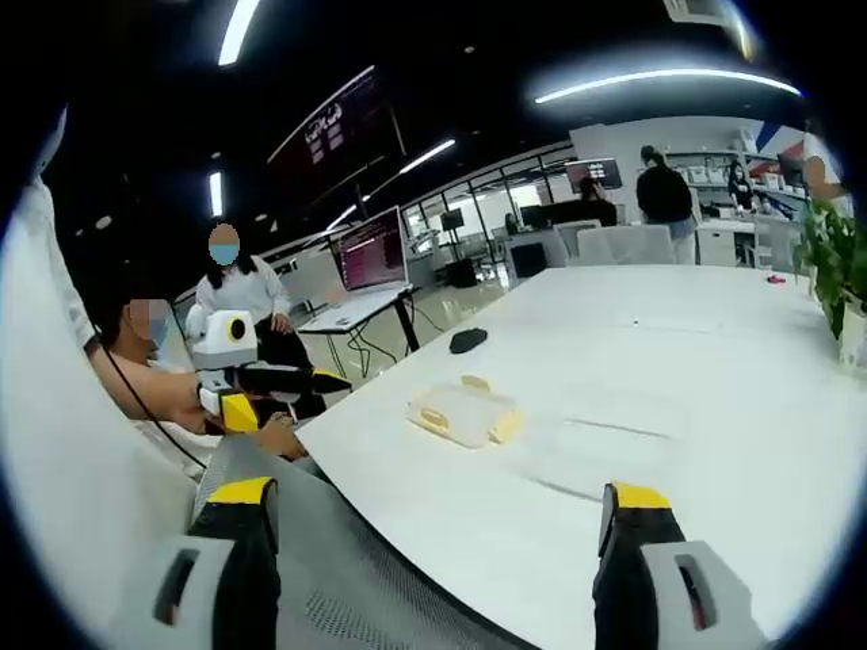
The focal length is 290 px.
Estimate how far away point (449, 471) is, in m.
0.332
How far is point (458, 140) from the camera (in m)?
4.023
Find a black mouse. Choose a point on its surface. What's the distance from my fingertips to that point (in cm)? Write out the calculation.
Where the fingertips would meet: pixel (459, 461), depth ~ 12.8 cm
Black mouse: pixel (465, 339), depth ~ 67.1 cm
Forward = object depth - fingertip depth = 67.1 - 12.8 = 54.3 cm
Right of the fingertips ~ 6.0 cm
Down from the fingertips ~ -7.1 cm
Total distance = sqrt(forward**2 + right**2 + down**2) = sqrt(54.3**2 + 6.0**2 + (-7.1)**2) = 55.1 cm
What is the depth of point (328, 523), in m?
0.269
